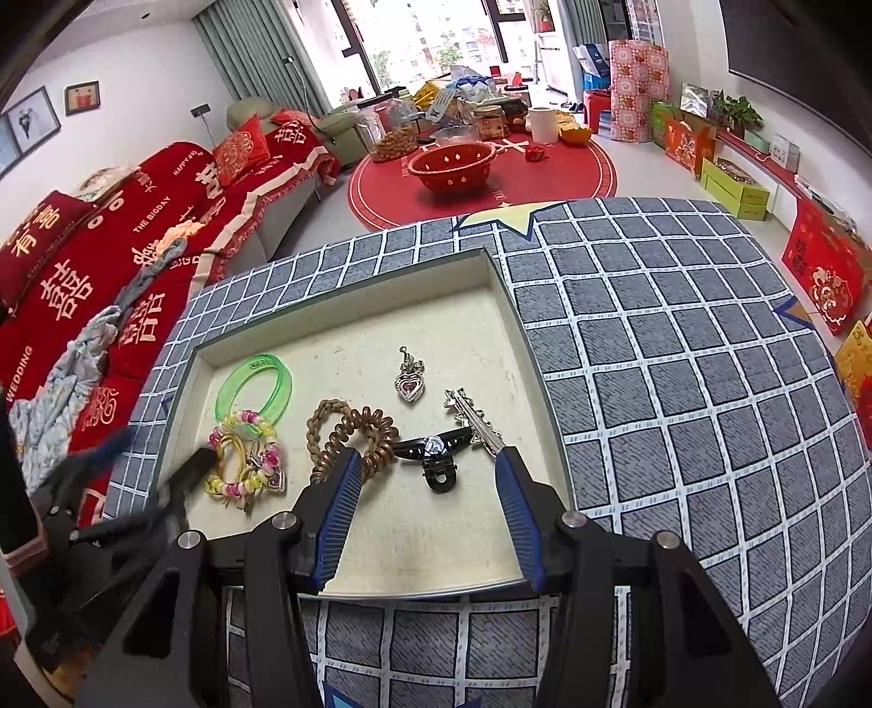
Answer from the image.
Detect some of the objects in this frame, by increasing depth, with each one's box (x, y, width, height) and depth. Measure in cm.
1. black hair claw clip: [393, 427, 81, 67], 16.6 cm
2. silver hair clip: [444, 388, 60, 69], 18.6 cm
3. colorful beaded bracelet: [204, 410, 82, 100], 18.8 cm
4. brown coil hair tie: [306, 399, 93, 85], 19.1 cm
5. silver heart pendant: [394, 373, 31, 30], 21.0 cm
6. green jade bangle: [215, 354, 77, 82], 22.6 cm
7. white shallow box: [158, 249, 412, 348], 24.3 cm
8. red plastic basket: [408, 142, 90, 52], 51.5 cm

